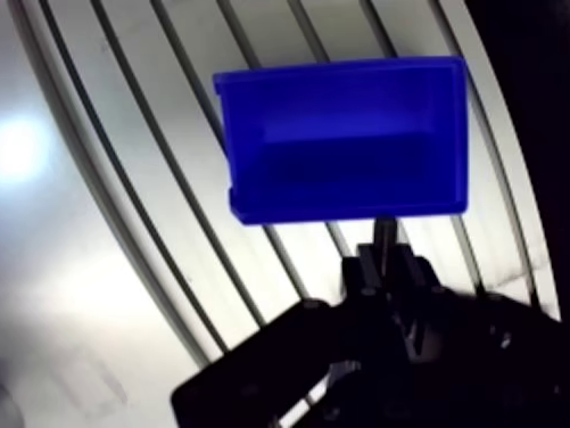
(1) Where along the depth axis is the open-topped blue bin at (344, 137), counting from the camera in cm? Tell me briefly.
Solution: That's 33.8cm.
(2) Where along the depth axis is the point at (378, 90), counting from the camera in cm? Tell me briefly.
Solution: It's 31.8cm away.
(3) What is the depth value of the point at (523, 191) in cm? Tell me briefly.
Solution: Its depth is about 33.4cm.
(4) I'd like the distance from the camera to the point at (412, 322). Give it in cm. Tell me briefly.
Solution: The point at (412, 322) sits about 14.1cm away.
